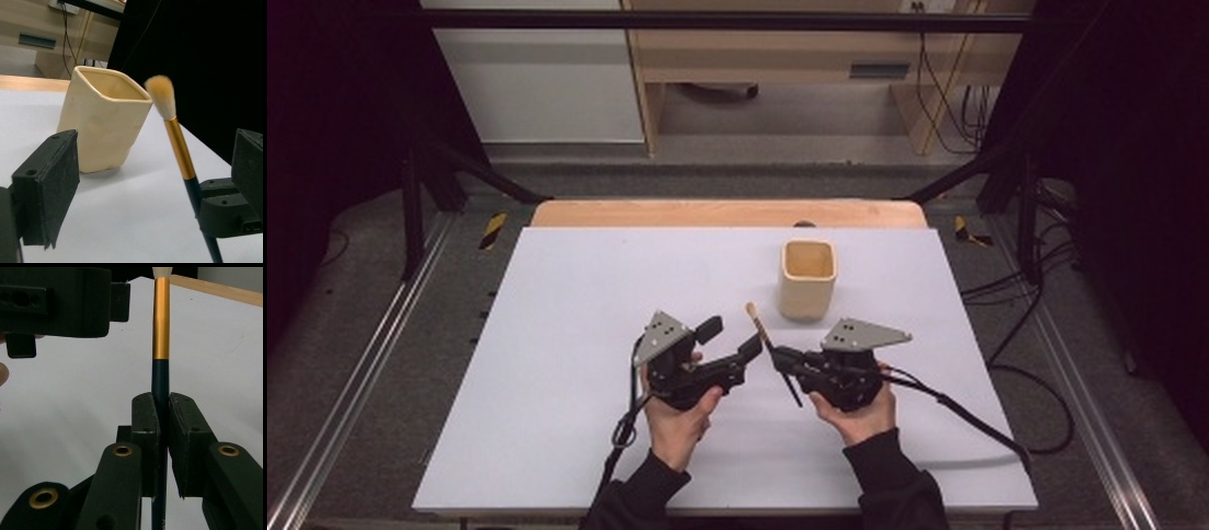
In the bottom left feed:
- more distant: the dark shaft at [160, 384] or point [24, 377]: point [24, 377]
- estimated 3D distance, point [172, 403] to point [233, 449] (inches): 1
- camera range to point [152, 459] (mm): 71
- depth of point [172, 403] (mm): 83
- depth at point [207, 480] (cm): 7
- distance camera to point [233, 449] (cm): 7
